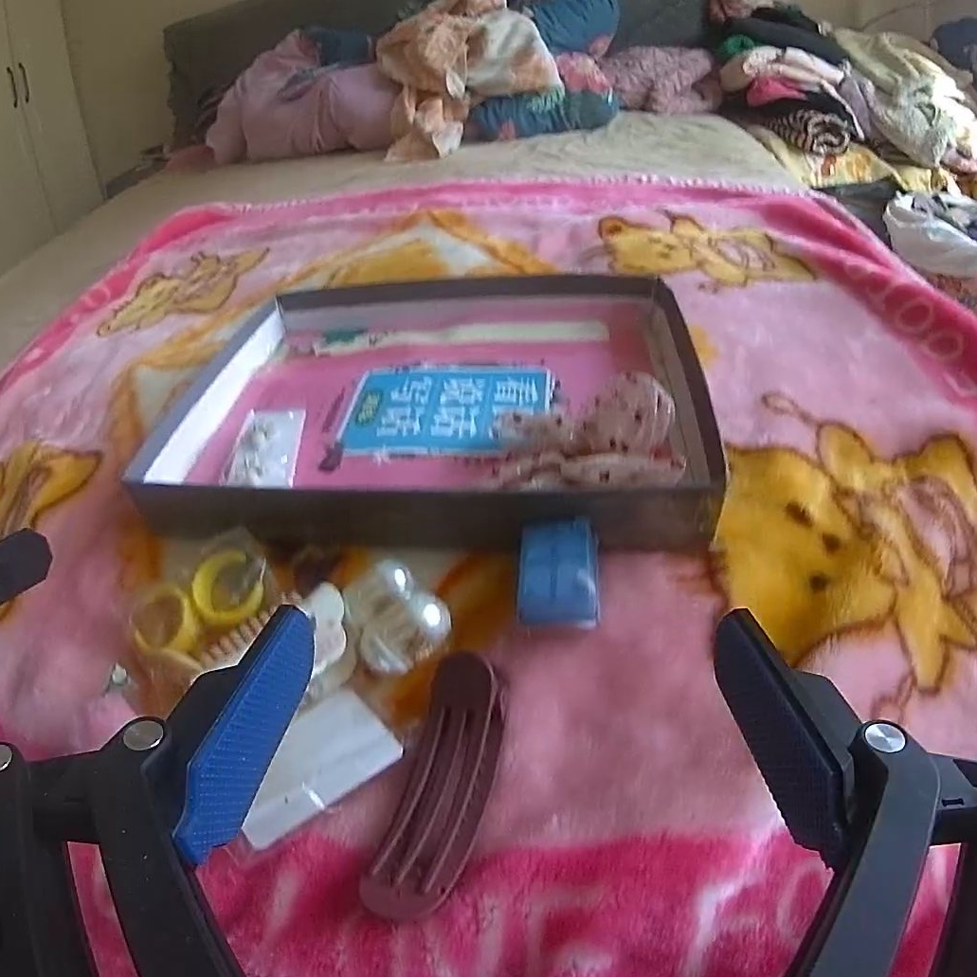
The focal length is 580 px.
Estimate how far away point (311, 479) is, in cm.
30.8
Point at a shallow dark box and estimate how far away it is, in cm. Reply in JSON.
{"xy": [424, 518], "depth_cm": 25.2}
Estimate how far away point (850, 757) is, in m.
0.066
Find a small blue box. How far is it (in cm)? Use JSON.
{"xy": [558, 570], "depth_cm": 22.5}
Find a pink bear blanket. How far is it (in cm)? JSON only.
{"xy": [945, 504], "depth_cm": 25.5}
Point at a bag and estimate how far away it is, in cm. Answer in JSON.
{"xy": [206, 599], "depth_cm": 23.8}
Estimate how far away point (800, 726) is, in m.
0.075
